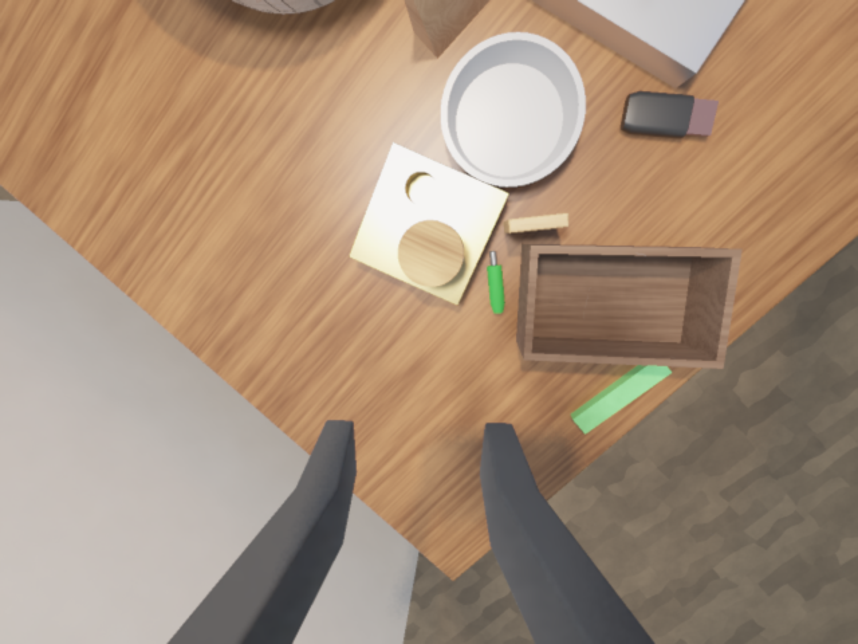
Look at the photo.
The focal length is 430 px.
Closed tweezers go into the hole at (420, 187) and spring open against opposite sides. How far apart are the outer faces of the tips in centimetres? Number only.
2.2

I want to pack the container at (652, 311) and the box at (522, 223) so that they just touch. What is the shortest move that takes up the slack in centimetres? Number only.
0.9

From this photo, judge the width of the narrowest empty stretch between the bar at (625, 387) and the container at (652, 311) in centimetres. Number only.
0.6

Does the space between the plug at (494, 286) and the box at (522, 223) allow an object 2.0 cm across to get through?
no

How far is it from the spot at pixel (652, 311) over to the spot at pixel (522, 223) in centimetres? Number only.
12.8

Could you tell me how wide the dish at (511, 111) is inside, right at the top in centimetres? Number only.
8.4

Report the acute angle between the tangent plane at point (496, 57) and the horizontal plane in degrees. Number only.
76

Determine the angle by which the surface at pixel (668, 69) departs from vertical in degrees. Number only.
0

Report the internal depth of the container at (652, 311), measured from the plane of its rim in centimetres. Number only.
4.8

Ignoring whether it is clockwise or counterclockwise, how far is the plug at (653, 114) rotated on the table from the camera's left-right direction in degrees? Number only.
6

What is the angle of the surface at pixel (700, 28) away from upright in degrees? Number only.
90

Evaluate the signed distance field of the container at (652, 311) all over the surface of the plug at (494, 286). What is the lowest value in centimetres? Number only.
1.0

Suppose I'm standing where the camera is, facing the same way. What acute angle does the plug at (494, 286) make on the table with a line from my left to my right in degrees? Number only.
83

